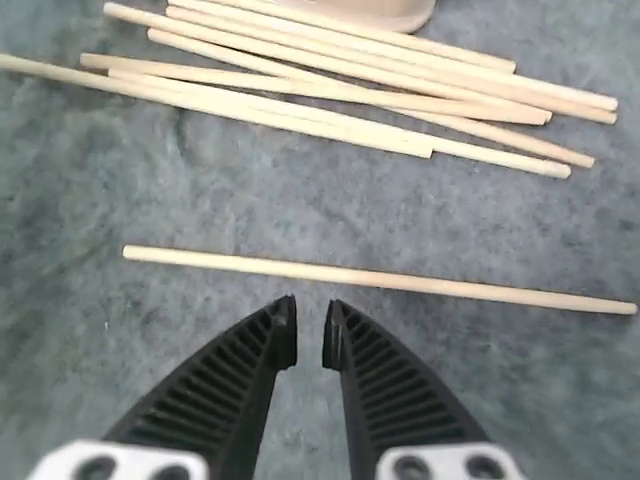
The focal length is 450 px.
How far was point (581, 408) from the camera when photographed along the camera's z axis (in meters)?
0.159

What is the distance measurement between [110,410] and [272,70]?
5.73 inches

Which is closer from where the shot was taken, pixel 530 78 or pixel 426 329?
pixel 426 329

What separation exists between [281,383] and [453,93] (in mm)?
132

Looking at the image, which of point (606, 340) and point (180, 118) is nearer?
point (606, 340)

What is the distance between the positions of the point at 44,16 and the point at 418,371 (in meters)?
0.222

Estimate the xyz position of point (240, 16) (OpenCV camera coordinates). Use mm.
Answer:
(-38, -95, 191)

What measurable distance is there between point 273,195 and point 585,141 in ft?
0.418

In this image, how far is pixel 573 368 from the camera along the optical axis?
6.39 inches

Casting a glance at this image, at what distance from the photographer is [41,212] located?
17.9cm

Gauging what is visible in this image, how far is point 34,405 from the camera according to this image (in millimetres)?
163

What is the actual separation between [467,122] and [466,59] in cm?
2.7

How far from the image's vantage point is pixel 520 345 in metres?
0.165

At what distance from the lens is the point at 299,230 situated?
17.6 centimetres

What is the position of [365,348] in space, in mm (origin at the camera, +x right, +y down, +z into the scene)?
(9, 26, 109)

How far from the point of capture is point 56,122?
0.617ft

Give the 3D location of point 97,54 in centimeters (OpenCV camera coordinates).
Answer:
(-10.0, -8.0, 19.4)

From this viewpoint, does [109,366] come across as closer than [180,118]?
Yes

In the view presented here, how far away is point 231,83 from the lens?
188mm

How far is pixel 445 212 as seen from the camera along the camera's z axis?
0.581 feet

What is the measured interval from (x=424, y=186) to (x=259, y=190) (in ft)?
0.216
